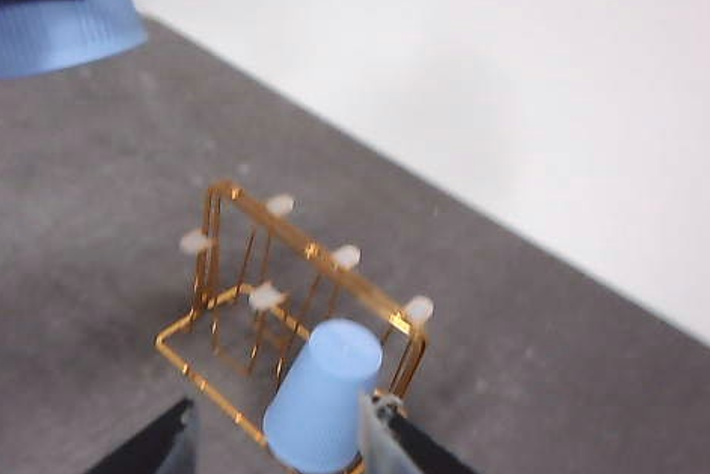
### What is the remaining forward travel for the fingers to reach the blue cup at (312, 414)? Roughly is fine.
approx. 0.32 m

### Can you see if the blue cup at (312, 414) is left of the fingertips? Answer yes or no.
no

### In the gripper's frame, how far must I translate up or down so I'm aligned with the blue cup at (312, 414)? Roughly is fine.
0.20 m down

